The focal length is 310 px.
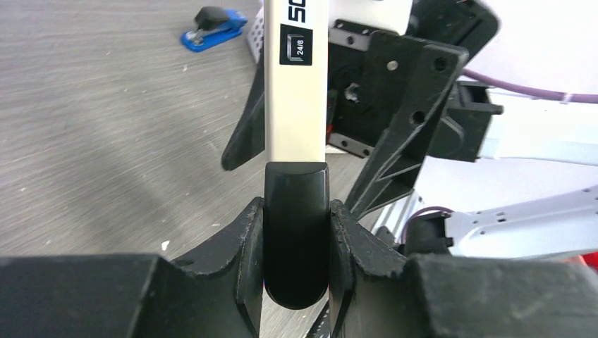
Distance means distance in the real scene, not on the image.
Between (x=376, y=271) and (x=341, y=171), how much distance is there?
534mm

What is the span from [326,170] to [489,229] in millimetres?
338

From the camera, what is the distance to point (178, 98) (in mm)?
422

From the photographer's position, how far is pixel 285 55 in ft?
0.393

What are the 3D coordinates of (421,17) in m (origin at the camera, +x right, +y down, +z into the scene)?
(0.092, -0.115, 0.226)

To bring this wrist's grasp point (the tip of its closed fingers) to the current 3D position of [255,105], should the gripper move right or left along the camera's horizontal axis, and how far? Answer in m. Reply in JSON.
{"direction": "left", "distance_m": 0.028}

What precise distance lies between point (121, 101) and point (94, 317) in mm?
399

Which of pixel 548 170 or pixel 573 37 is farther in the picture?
pixel 548 170

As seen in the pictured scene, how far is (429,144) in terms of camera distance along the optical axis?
0.200m

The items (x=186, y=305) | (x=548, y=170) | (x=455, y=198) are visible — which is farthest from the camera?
(x=455, y=198)

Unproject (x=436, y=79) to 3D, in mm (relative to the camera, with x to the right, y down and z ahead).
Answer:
(79, -53, 174)

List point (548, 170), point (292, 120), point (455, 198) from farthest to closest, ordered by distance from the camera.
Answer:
1. point (455, 198)
2. point (548, 170)
3. point (292, 120)

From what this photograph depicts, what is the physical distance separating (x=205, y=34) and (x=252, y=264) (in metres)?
0.491

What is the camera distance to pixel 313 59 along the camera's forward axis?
0.121m

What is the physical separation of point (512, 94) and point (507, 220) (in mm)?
162

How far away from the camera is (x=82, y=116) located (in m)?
0.328

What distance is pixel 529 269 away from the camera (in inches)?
1.31

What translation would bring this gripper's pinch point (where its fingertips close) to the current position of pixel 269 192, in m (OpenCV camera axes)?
(-0.009, -0.009, -0.029)

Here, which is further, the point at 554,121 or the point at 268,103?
the point at 554,121

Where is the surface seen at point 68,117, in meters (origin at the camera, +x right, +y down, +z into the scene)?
(-0.243, -0.056, 0.318)

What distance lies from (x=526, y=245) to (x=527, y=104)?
17.7cm

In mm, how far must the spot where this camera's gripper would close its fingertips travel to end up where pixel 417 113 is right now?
97

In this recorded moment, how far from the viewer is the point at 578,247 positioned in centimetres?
32.3

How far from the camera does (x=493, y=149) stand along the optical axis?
0.921 ft

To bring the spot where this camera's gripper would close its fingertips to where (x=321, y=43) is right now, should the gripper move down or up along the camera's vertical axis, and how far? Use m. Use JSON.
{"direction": "up", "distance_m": 0.069}

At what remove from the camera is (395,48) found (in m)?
0.193
